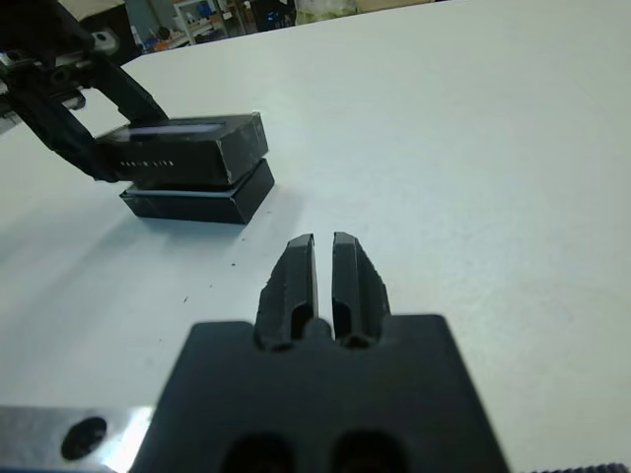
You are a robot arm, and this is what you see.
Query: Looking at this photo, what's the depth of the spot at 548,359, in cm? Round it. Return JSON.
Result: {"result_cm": 11}
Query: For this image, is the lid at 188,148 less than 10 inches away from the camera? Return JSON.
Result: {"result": true}
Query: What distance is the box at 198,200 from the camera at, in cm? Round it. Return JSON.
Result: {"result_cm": 20}
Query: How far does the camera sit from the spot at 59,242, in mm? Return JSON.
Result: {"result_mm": 236}
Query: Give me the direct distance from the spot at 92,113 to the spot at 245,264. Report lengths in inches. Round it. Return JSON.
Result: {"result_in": 21}
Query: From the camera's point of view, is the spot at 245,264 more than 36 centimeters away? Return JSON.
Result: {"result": false}
